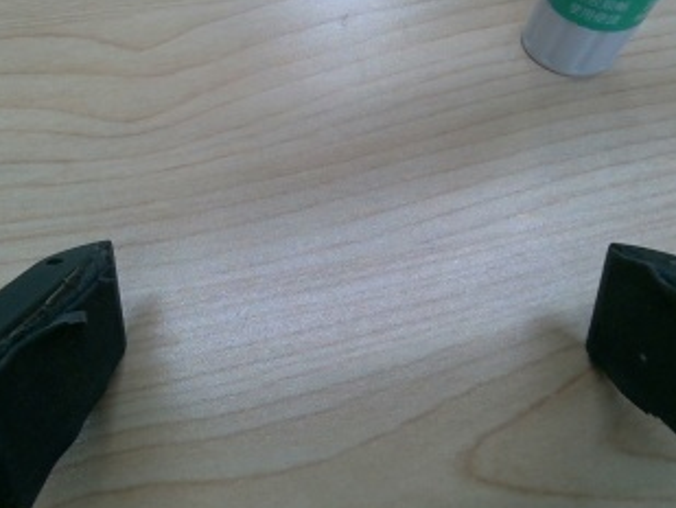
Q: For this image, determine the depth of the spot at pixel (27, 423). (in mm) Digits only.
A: 58
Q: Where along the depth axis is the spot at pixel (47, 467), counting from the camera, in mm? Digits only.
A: 62
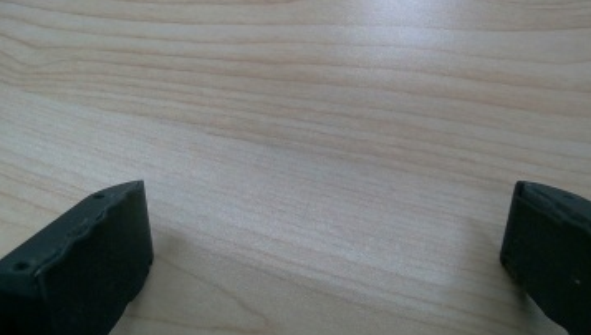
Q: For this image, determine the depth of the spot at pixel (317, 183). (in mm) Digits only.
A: 108
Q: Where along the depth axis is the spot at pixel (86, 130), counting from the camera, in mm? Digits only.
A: 116
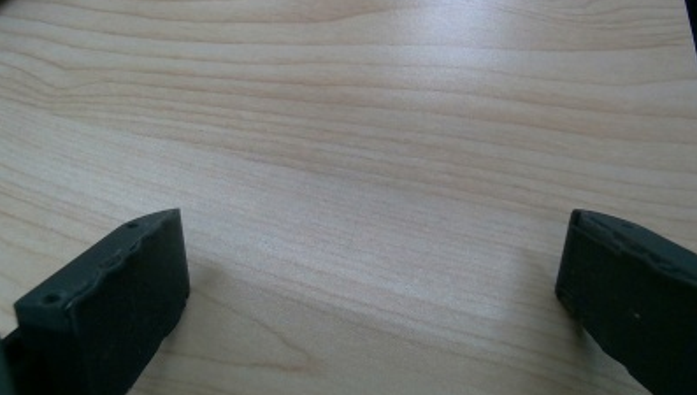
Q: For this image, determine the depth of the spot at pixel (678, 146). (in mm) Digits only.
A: 121
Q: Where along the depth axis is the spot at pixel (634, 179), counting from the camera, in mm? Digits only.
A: 115
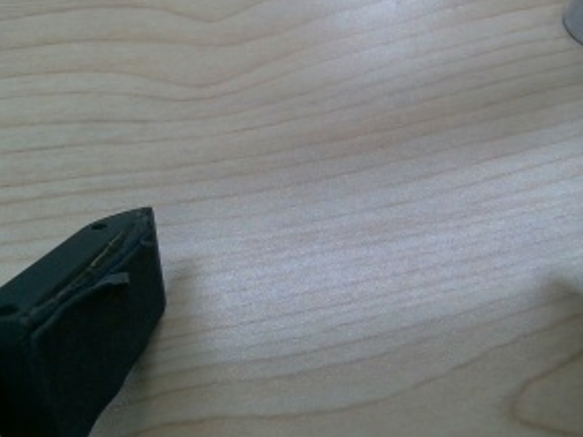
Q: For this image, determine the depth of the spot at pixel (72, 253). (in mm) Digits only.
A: 71
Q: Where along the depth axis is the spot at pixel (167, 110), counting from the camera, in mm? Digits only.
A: 122
